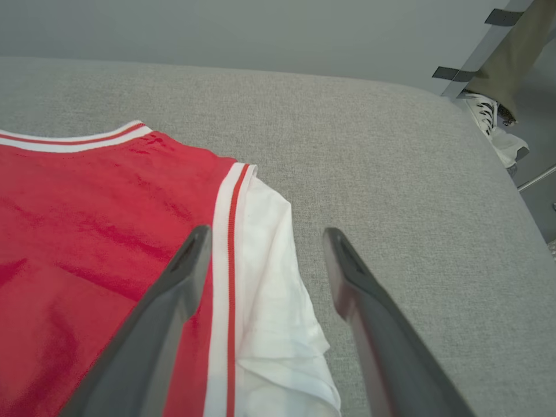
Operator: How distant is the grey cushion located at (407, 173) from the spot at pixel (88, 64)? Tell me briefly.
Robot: Approximately 32.1 cm.
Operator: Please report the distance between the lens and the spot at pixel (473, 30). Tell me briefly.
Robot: Roughly 41.8 cm.
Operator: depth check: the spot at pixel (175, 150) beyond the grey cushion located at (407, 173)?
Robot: No.
